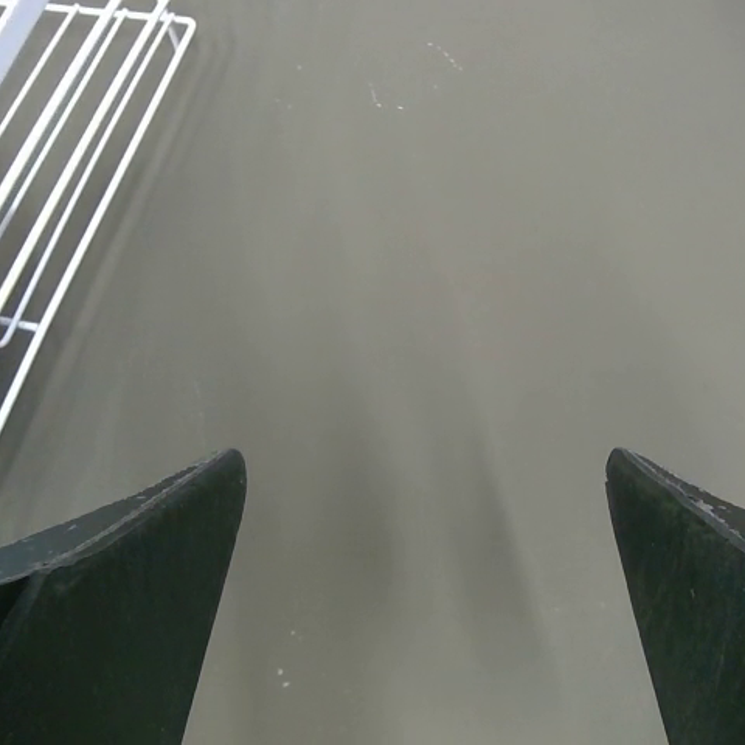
Q: Left/right offset of the rack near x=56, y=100 with respect to the end effector? I need it in centimeters.
A: Roughly 21.6 cm left.
Q: Tool tip moves 63 cm along its heading. Still short of the rack afterwards? True or false?
A: False
